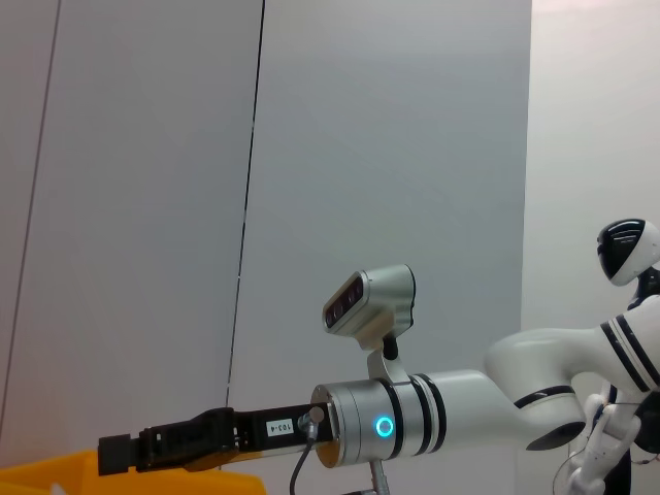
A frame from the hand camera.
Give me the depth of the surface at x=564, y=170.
2.440 m
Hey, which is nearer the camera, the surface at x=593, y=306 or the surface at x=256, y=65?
the surface at x=256, y=65
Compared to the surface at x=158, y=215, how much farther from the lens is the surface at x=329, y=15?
0.214 m
